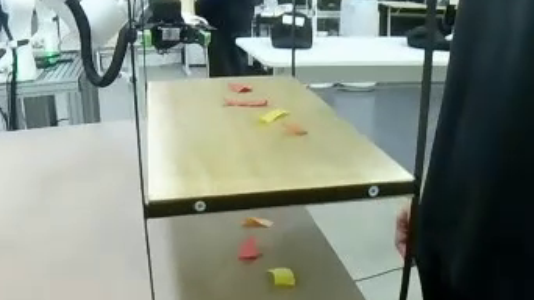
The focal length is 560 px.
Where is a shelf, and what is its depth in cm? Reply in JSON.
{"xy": [261, 139], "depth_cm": 51.1}
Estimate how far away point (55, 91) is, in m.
2.24
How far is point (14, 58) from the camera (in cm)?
202.3
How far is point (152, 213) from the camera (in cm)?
38.4
